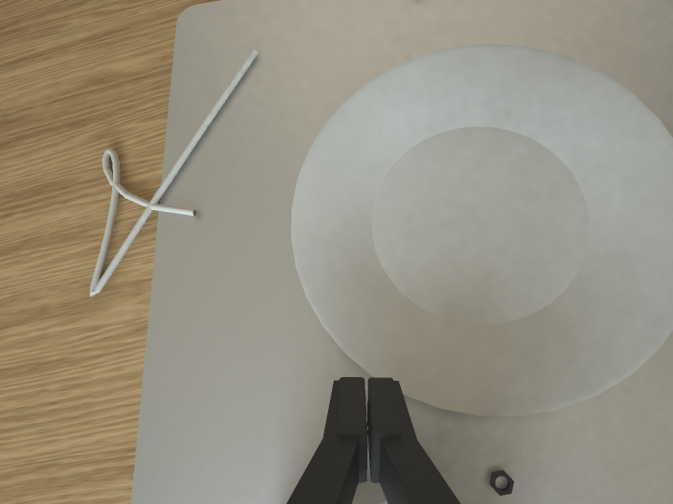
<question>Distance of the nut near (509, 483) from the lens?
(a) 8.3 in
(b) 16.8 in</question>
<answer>(a) 8.3 in</answer>
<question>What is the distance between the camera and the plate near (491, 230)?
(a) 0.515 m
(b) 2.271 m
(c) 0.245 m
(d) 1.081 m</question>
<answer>(c) 0.245 m</answer>
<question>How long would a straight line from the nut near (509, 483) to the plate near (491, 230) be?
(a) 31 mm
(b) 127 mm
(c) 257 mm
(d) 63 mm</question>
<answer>(b) 127 mm</answer>
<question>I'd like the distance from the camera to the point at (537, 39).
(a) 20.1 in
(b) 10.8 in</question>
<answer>(b) 10.8 in</answer>
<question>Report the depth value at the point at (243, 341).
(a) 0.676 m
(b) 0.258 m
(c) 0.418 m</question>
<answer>(b) 0.258 m</answer>
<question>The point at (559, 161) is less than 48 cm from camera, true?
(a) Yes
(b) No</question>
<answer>(a) Yes</answer>
